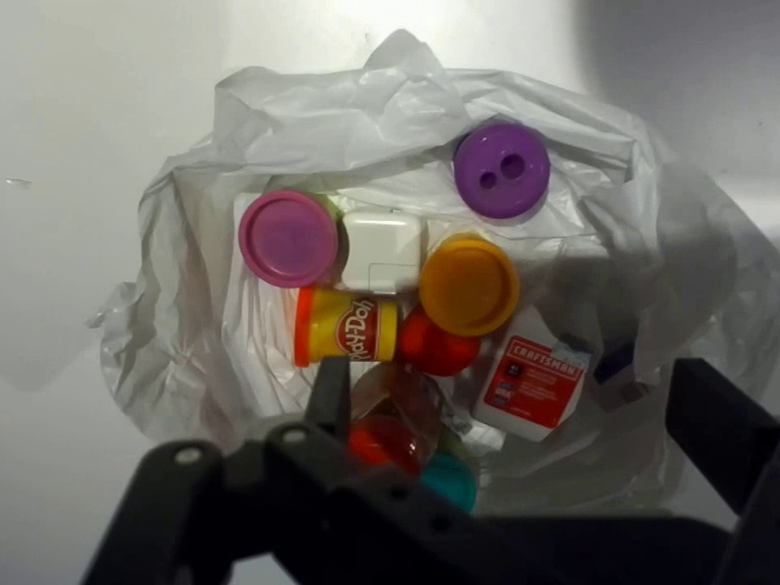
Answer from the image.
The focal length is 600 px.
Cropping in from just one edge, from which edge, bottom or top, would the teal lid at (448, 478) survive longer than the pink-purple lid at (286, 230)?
Top.
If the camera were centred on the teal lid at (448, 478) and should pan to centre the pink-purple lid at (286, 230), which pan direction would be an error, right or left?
Right.
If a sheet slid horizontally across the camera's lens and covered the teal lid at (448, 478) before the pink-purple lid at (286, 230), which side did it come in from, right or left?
Right.
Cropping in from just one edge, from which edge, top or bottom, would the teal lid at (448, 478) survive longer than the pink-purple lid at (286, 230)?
Top.
